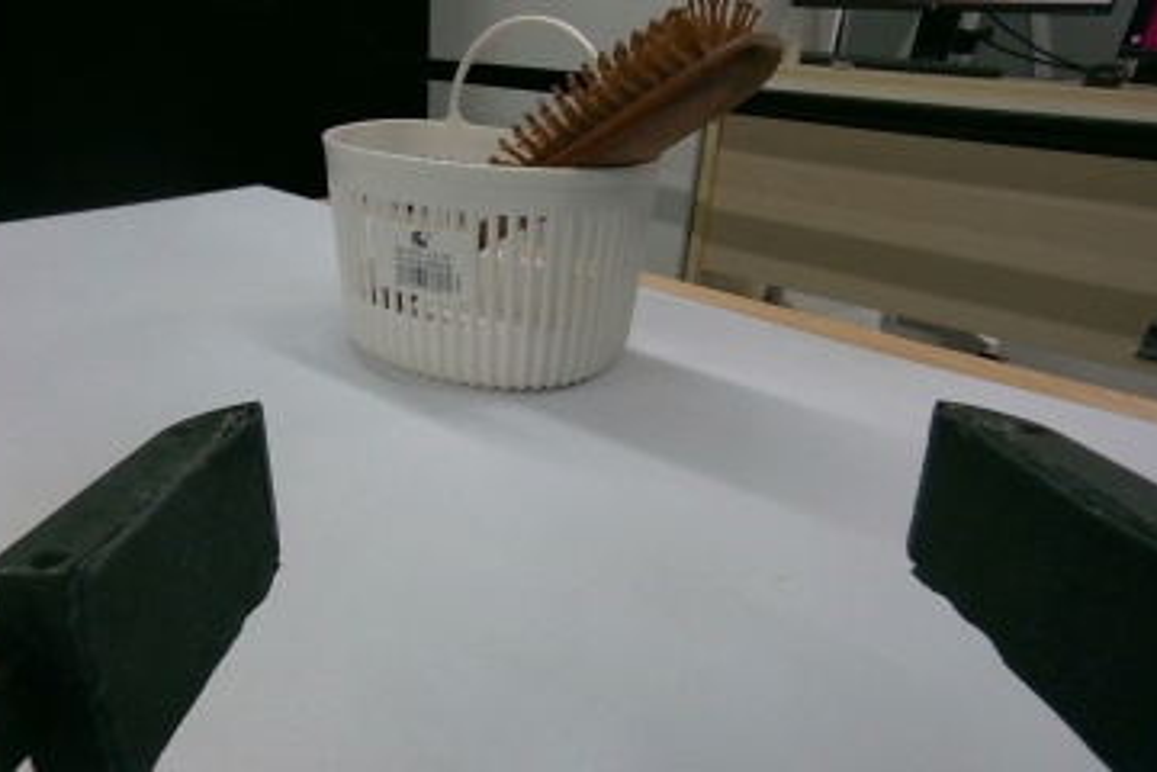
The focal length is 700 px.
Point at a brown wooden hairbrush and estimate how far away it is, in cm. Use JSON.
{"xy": [692, 62], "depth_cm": 24.7}
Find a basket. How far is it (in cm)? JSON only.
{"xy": [490, 249], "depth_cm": 28.5}
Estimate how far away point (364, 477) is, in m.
0.255
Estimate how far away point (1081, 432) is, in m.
0.314
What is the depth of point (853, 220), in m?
1.326
